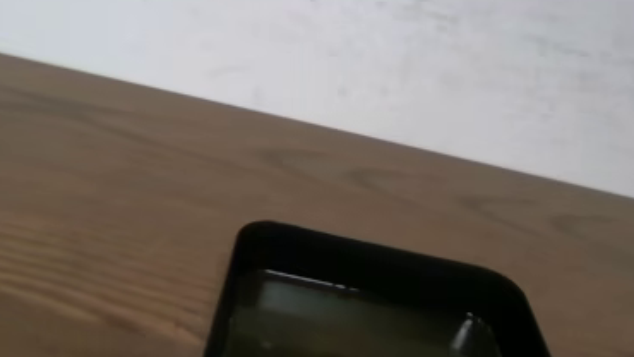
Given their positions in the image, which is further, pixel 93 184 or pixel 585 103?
pixel 585 103

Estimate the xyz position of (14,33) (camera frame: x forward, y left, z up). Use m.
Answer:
(0.581, 0.324, 0.155)

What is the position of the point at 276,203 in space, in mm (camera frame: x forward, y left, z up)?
(461, 34, -21)

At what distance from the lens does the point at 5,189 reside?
15.39 inches

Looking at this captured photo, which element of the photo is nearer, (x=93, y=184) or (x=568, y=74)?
(x=93, y=184)

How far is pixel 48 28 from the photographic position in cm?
57.6

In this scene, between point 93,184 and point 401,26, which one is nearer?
point 93,184

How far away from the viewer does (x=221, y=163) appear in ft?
1.633

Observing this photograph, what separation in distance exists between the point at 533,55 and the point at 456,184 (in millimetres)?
149

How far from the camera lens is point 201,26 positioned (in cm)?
56.5

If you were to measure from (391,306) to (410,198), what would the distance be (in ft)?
0.556

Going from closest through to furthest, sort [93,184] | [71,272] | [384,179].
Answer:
1. [71,272]
2. [93,184]
3. [384,179]

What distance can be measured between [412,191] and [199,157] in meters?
0.201

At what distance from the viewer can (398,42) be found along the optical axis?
1.862ft

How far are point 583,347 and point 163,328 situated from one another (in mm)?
286

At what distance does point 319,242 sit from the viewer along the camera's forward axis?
1.180 feet

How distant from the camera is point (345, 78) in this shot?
58.7 centimetres

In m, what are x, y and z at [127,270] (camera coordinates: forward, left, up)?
(0.349, 0.122, -0.059)

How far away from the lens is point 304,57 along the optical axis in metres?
0.578

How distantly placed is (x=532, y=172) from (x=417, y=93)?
0.534 ft

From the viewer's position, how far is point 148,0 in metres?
0.556

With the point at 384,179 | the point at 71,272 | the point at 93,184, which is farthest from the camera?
the point at 384,179

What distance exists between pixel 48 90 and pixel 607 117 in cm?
57.6
